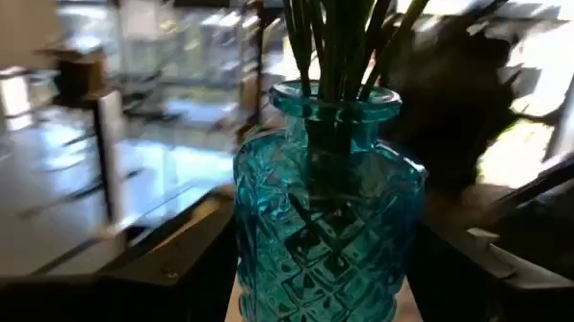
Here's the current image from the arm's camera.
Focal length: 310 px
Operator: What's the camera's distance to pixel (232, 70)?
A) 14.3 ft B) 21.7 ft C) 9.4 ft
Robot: C
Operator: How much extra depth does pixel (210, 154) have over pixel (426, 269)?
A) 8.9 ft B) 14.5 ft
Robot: A
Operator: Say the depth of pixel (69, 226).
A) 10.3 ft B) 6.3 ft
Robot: B
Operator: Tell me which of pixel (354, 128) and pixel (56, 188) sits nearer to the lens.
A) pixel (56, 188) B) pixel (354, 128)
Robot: B
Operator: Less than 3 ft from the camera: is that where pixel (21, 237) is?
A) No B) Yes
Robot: A
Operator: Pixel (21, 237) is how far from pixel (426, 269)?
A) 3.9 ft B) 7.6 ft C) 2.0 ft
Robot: B
